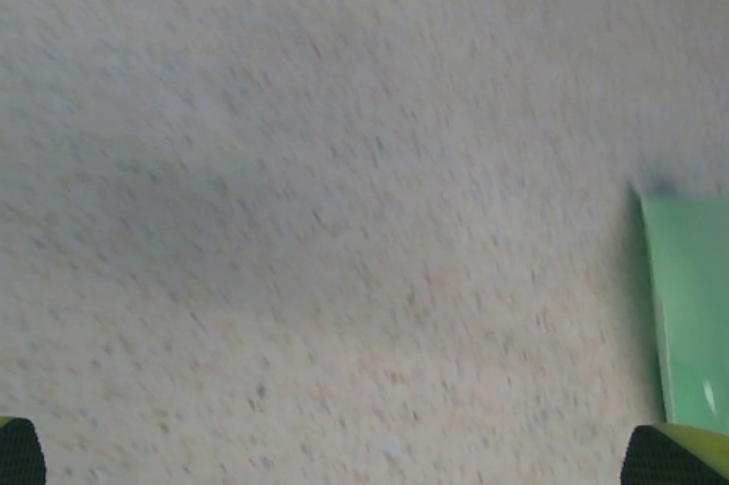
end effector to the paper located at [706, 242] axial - 24.5 centimeters.
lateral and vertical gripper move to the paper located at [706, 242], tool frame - Right by 21.6 centimeters / down by 9.5 centimeters.
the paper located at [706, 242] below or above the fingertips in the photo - Above.
